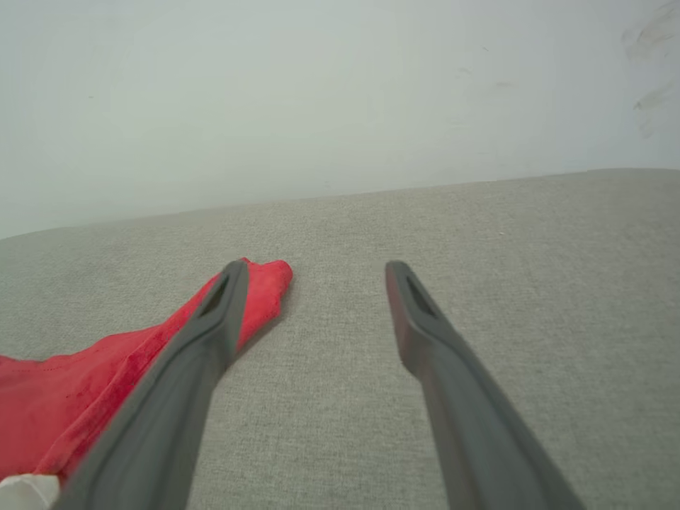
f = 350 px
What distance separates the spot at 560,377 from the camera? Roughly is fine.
0.21 meters or so.
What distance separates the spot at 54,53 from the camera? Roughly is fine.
0.50 meters or so.
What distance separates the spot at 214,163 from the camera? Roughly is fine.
0.60 meters or so.
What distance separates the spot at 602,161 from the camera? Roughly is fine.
0.55 meters or so.
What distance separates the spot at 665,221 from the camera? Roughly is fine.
0.31 meters or so.
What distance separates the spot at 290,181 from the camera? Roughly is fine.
0.61 meters or so.
